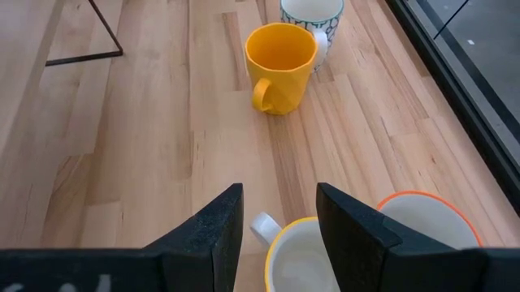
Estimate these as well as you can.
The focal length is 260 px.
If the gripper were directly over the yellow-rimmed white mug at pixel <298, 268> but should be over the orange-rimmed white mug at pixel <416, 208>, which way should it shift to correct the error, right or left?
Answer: Right.
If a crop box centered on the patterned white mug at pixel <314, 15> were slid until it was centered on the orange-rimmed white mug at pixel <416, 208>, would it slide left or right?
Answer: Right.
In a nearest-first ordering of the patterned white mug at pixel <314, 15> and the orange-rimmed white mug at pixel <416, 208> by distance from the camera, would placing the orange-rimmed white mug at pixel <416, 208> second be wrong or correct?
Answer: Wrong.
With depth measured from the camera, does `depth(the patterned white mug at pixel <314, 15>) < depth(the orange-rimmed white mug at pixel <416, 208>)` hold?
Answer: No.
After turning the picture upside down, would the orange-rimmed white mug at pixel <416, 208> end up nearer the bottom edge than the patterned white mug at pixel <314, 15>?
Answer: No.
